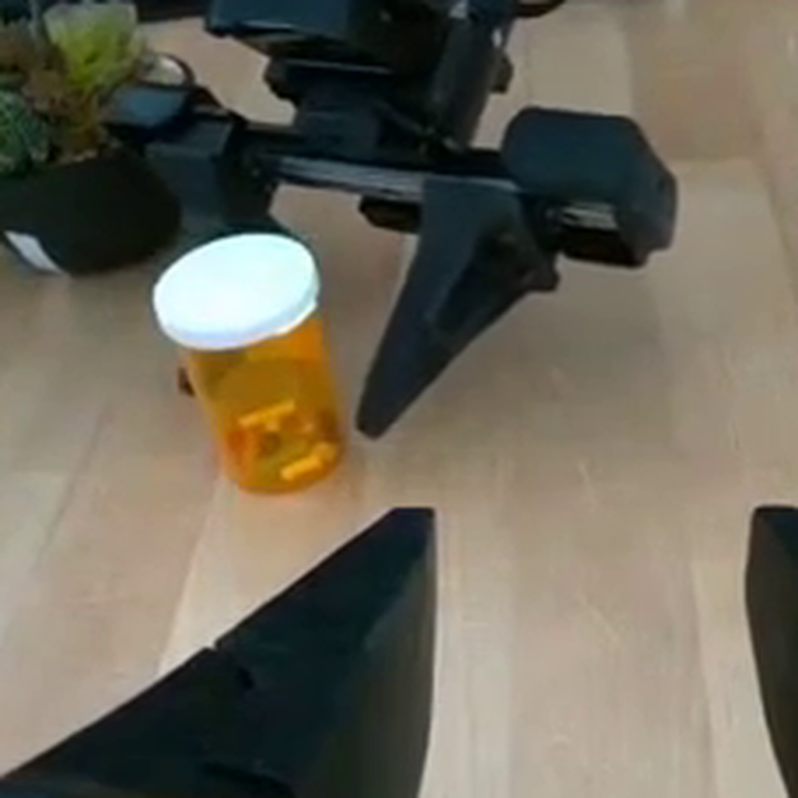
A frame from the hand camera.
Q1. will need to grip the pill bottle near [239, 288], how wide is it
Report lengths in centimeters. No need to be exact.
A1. 4 cm

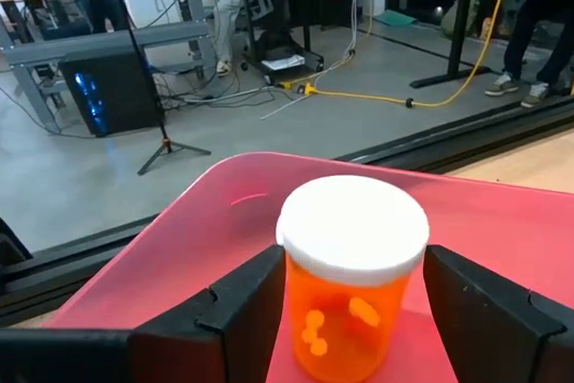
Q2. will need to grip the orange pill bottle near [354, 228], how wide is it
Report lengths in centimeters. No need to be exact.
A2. 4 cm

